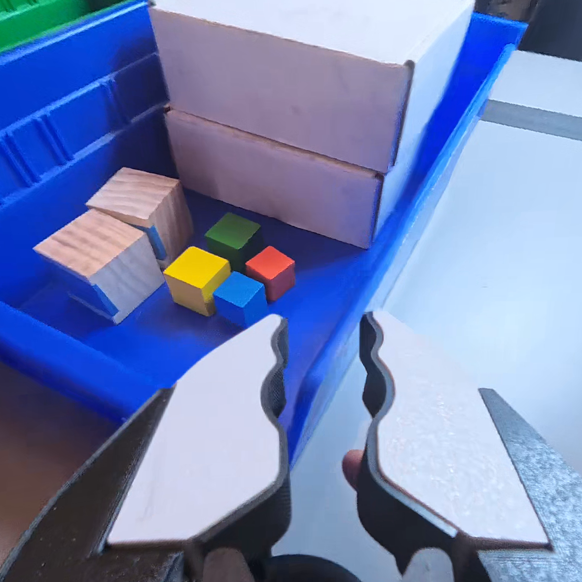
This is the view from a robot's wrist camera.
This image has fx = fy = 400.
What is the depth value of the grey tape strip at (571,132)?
~0.373 m.
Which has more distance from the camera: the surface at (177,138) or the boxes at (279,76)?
The surface at (177,138).
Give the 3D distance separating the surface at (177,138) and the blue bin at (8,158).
~0.097 m.
